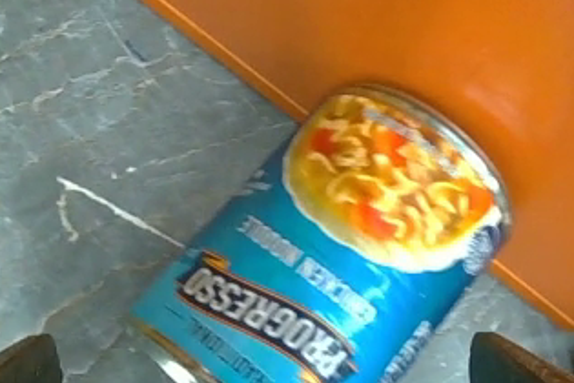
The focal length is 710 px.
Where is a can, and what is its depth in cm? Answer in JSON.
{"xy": [307, 296], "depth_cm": 20.7}
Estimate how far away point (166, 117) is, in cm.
28.7
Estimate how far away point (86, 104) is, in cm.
28.0
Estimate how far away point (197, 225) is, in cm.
28.3
